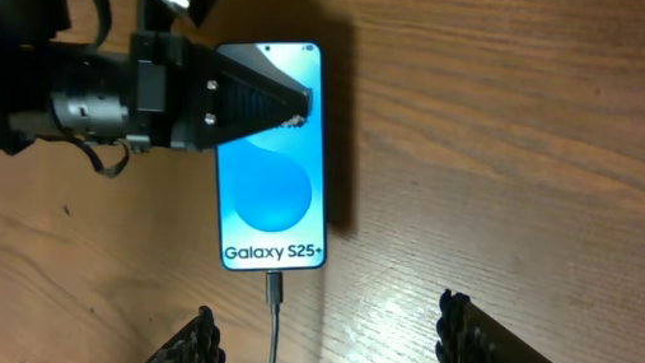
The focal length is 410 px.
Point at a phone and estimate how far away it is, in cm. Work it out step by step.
Position in the image: (267, 162)
Opposite edges: (216, 157), (323, 155)
Apparent size = √((323 − 216)² + (157 − 155)²) = 107 px
Actual size ≈ 7.2 cm
Depth = focal length × actual size ÷ apparent size = 410 × 7.2 ÷ 107 = 27.6 cm
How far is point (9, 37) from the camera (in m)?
0.23
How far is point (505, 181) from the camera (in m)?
0.27
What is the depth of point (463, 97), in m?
0.28
